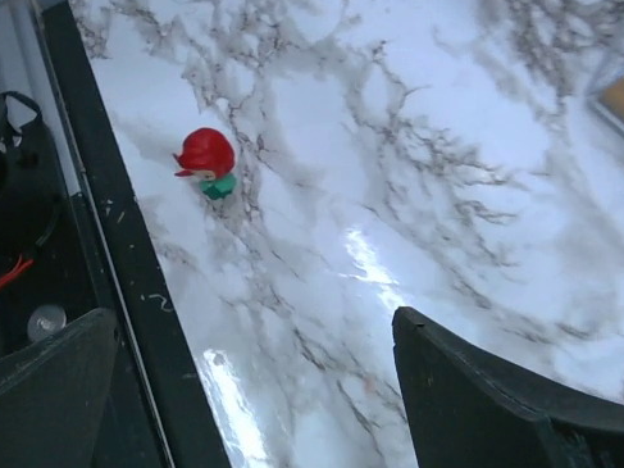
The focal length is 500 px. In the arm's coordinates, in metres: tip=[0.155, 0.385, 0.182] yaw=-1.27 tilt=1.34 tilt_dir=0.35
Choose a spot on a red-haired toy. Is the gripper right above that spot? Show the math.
Red-haired toy: pixel (208, 155)
Where the gripper would land: (323, 410)
Offset right in the image: about -0.057 m
Offset up in the image: about 0.150 m
Image right, in the arm's axes = (cos(yaw), sin(yaw)) = (cos(-1.27), sin(-1.27)) = (0.296, -0.955)
Image up, in the arm's axes = (-sin(yaw), cos(yaw)) = (0.955, 0.296)
Move = offset right * image right + offset up * image up = -0.057 * (0.296, -0.955) + 0.150 * (0.955, 0.296) = (0.126, 0.099) m
New position = tip + move = (0.155, 0.385) + (0.126, 0.099) = (0.281, 0.484) m
Distance to move = sqrt(0.126^2 + 0.099^2) = 0.160 m
Lined up (within 0.02 m)? 0.160 >= 0.02, so no
